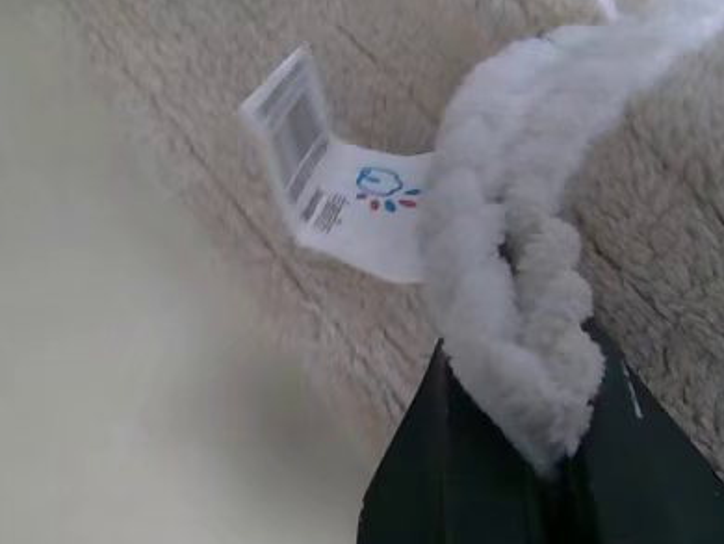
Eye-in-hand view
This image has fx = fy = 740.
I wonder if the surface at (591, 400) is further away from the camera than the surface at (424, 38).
no
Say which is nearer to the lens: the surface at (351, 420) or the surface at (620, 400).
The surface at (620, 400) is nearer the lens.
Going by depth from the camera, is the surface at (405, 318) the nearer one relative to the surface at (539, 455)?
no
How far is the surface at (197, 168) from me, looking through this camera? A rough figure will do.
Looks like 11 cm.
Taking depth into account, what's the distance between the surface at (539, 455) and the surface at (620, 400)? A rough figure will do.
Roughly 1 cm.
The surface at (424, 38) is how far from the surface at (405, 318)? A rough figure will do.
I'd say 5 cm.
